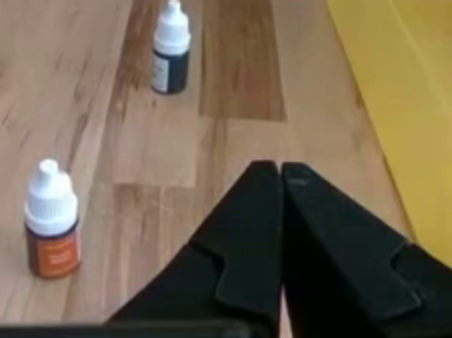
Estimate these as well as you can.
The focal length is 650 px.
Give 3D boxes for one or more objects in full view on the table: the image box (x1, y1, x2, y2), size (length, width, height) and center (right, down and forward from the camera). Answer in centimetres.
small white-capped dropper bottle: [24, 158, 80, 278]; [1.8, 1.6, 4.3]; [-6.3, 2.0, 23.6] cm

